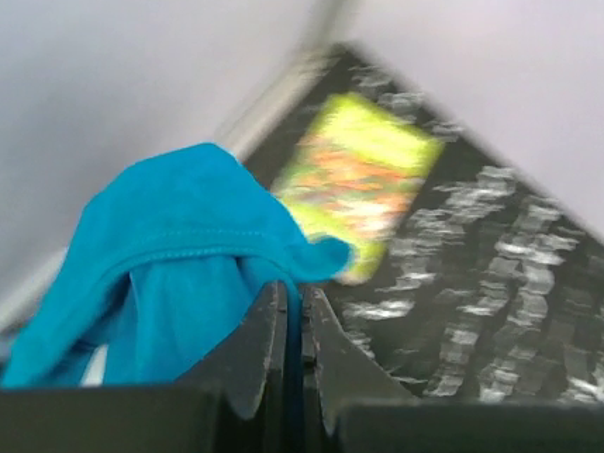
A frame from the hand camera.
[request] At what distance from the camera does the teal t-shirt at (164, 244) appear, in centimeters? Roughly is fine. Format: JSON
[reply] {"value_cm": 16}
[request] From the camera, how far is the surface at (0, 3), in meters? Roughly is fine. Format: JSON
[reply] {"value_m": 0.22}
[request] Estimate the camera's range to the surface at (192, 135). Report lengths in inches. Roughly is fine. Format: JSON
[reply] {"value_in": 22}
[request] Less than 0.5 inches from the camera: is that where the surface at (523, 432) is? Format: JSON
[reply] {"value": false}
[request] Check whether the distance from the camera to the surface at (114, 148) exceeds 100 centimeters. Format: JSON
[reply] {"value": false}
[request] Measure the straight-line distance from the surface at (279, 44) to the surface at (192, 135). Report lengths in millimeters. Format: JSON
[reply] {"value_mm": 145}
